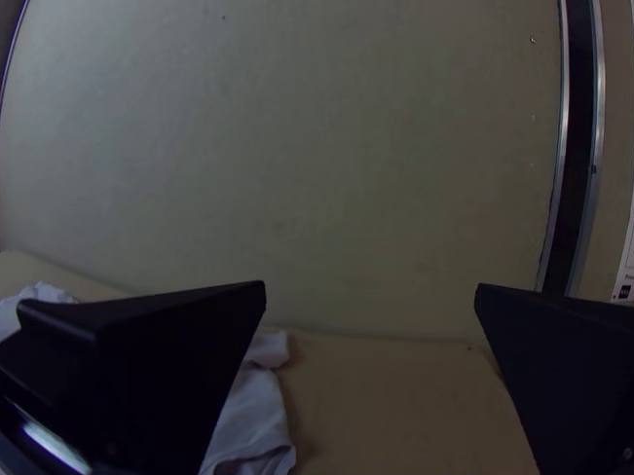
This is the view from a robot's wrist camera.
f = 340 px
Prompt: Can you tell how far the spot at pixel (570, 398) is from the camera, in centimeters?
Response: 5.1 cm

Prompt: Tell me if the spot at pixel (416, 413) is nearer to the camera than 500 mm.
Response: yes

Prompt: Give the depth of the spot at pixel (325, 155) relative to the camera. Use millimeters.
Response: 543 mm

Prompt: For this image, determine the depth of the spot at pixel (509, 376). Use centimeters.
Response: 7.7 cm

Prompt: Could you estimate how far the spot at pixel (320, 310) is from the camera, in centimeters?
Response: 59.5 cm

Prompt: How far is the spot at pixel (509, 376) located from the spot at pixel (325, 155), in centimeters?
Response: 49.9 cm

